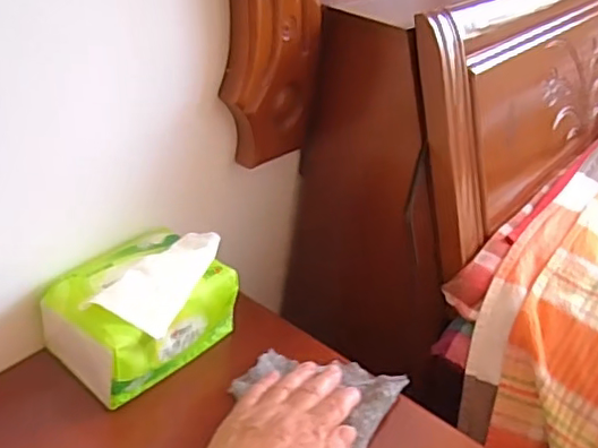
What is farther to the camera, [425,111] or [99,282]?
[425,111]

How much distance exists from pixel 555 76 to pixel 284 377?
21.20 inches

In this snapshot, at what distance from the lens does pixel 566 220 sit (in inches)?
28.93

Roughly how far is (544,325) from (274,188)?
39.1 centimetres

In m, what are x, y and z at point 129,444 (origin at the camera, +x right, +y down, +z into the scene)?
(-0.137, 0.178, 0.519)

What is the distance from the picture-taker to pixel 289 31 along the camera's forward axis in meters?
0.586

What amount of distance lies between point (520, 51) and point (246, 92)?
37.1 cm

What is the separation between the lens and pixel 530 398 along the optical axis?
0.613m

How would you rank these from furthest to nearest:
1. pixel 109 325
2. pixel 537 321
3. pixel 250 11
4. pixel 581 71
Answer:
pixel 581 71 > pixel 537 321 > pixel 250 11 > pixel 109 325

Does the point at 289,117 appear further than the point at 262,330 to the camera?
Yes

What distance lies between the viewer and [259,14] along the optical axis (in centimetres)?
54.9

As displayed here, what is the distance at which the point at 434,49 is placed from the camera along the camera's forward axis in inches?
23.26

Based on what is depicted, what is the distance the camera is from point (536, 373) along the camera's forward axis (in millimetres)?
605

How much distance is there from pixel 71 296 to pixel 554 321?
43.2cm

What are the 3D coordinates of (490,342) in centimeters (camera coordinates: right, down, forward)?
(18.3, 11.3, 62.7)

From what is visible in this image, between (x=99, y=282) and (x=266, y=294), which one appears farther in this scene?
(x=266, y=294)

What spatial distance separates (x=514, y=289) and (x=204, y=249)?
304mm

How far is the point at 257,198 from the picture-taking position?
882 mm

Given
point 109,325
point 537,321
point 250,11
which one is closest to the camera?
point 109,325

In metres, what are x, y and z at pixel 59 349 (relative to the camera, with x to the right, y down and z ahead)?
(-0.196, 0.102, 0.523)

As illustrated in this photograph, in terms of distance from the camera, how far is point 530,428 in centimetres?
61.7

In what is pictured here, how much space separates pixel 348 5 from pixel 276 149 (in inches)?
6.38

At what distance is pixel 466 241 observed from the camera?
2.158 ft
